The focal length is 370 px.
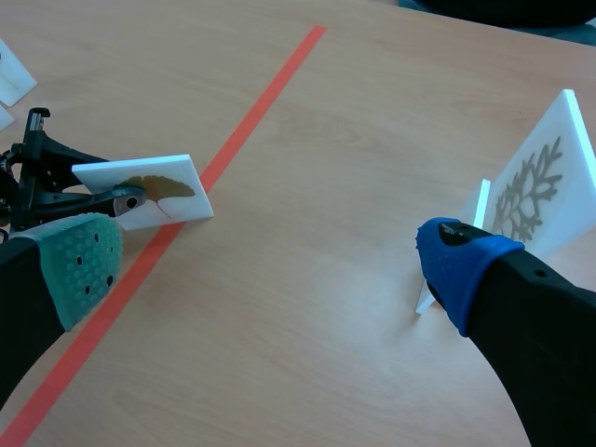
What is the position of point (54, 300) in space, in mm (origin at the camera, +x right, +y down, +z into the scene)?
(-61, 19, 88)

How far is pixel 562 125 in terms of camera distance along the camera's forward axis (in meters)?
0.228

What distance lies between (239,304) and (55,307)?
9.53 inches

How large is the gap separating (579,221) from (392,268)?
0.165 meters

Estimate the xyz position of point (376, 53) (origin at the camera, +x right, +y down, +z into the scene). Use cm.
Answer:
(10.1, -23.4, 50.3)

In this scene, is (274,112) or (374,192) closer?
(374,192)

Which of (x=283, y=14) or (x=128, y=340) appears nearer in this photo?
(x=128, y=340)

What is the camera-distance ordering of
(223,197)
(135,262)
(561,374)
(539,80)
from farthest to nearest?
(539,80), (223,197), (135,262), (561,374)

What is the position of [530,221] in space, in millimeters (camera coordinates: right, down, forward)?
(155, 0, 247)

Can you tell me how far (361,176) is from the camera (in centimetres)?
39.6

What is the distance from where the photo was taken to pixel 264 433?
0.274 metres

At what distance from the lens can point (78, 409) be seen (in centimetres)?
28.3

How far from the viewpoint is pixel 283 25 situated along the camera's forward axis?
1.772ft

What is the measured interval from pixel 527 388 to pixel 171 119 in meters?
0.455

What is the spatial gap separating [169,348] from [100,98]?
13.66 inches

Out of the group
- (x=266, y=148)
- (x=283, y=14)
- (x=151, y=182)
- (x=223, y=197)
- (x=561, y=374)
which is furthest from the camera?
(x=283, y=14)

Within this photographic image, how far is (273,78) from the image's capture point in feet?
1.570

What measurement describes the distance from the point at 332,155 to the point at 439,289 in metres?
0.324

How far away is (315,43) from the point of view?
1.695 ft

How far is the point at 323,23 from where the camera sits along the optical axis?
54.1 centimetres

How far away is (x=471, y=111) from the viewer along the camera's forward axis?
0.443m

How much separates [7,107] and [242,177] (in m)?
0.336

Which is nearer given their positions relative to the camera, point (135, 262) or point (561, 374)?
point (561, 374)
